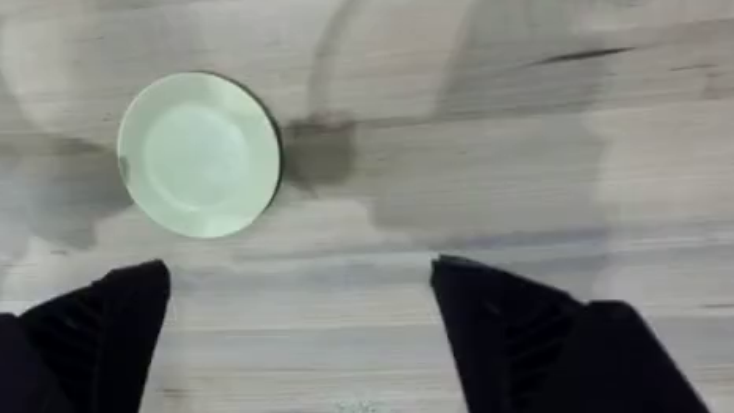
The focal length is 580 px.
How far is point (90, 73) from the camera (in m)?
0.395
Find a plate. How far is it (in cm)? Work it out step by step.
Pixel: (197, 133)
Endpoints: (199, 73), (199, 237)
Span in pixels = 237 - 73 = 164 px
Actual span: about 11.4 cm
Depth = focal length * actual span / span in pixels = 580 * 11.4 / 164 = 40.3 cm
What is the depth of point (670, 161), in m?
0.361
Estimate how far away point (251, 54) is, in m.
0.376
